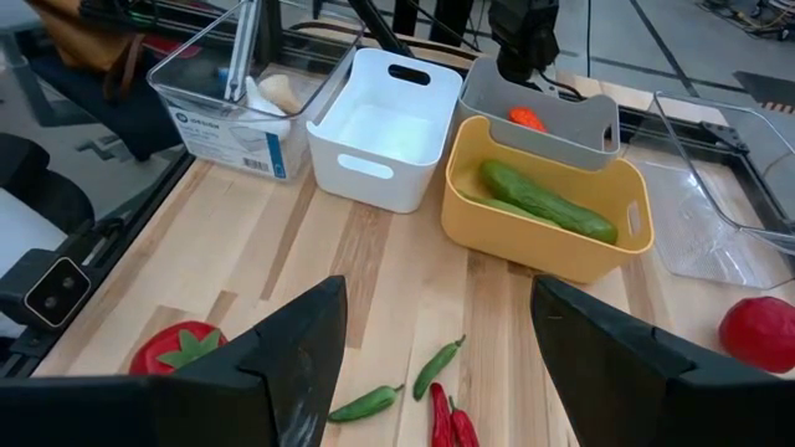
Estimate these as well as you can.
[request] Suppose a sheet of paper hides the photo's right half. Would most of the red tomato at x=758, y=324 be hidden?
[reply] yes
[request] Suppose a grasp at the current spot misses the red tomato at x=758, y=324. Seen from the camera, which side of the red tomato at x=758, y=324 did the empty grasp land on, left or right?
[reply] left
